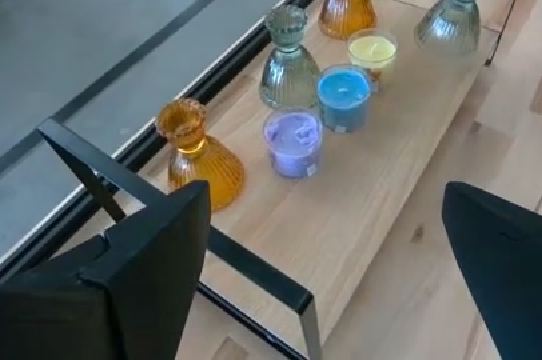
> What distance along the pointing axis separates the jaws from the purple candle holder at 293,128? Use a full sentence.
The approach depth from the fingertips to the purple candle holder at 293,128 is about 10 inches.
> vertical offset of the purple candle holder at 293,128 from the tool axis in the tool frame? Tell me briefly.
It's 3 inches down in the gripper's frame.
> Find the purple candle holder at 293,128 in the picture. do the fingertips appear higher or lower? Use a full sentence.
The fingertips are lower in the picture.
